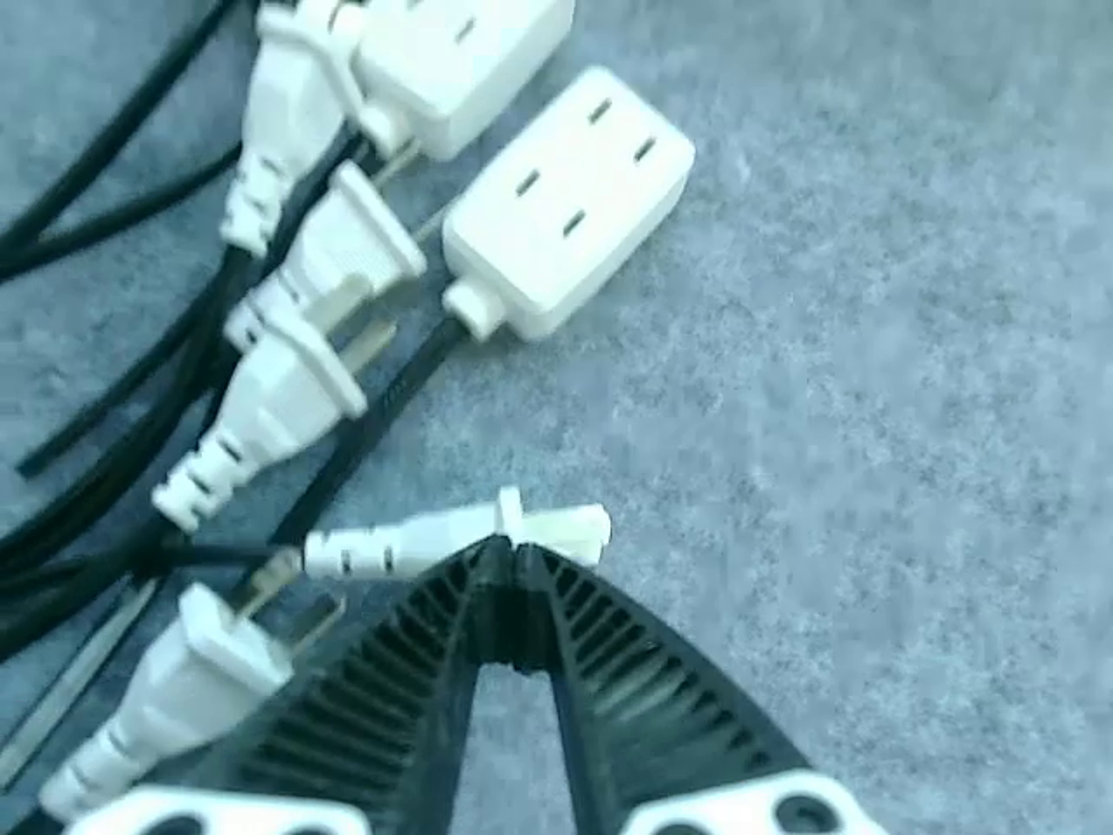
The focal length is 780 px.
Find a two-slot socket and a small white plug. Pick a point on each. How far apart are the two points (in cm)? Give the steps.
Two-slot socket: pixel (566, 202), depth ~ 14.7 cm
Small white plug: pixel (453, 536), depth ~ 13.0 cm
Difference across the image ~ 6.3 cm
Depth difference = 14.7 - 13.0 = 1.7 cm
Total distance = sqrt(difference across the image**2 + depth difference**2) = sqrt(6.3**2 + 1.7**2) = 6.5 cm
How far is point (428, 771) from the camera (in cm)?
8.4
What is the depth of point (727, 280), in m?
0.169
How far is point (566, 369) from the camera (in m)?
0.159
